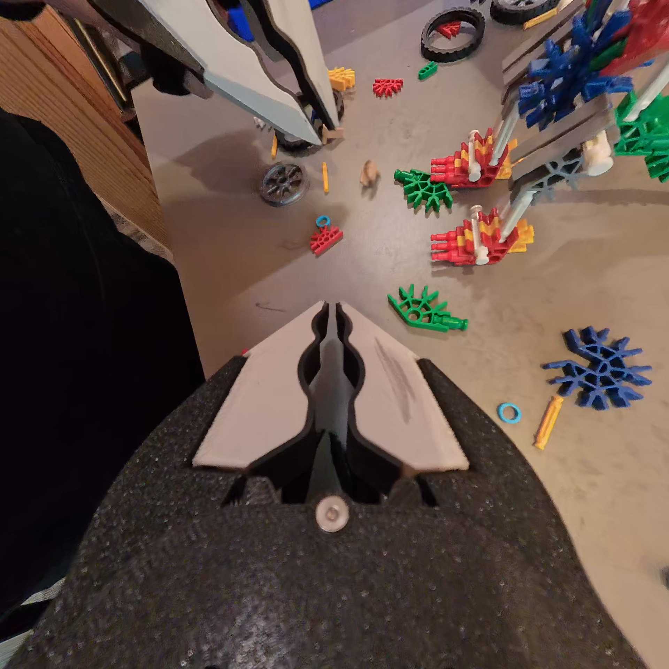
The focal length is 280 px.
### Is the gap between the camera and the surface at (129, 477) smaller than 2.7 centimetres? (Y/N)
N

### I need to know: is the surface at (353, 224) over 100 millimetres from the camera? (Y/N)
Y

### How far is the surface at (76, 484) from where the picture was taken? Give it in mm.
157 millimetres

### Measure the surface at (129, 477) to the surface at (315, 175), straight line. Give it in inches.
8.5 inches

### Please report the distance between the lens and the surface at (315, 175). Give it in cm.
21.2 centimetres

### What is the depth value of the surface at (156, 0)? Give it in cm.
11.8 centimetres

